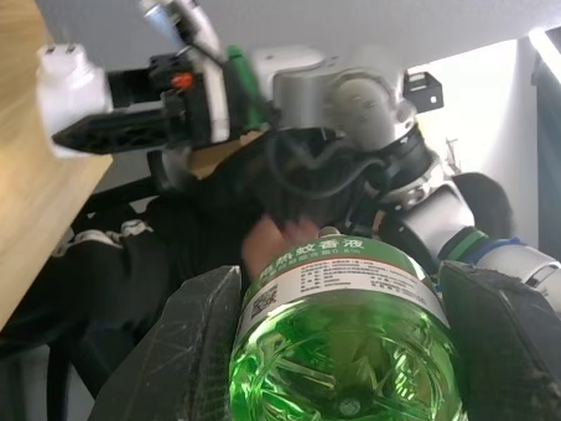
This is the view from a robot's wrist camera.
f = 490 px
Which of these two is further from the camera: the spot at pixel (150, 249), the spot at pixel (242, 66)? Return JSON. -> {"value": "spot at pixel (150, 249)"}
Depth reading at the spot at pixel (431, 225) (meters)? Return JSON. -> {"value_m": 0.390}
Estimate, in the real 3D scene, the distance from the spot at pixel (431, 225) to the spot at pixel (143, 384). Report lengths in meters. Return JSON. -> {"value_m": 0.356}
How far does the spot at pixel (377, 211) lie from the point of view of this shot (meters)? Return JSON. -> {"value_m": 0.403}
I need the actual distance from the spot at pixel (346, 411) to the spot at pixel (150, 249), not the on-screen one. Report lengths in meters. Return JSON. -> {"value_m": 0.834}
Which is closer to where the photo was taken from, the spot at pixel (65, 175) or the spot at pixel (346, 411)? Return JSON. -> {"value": "spot at pixel (346, 411)"}
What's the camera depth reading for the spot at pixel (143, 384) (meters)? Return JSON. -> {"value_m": 0.062}
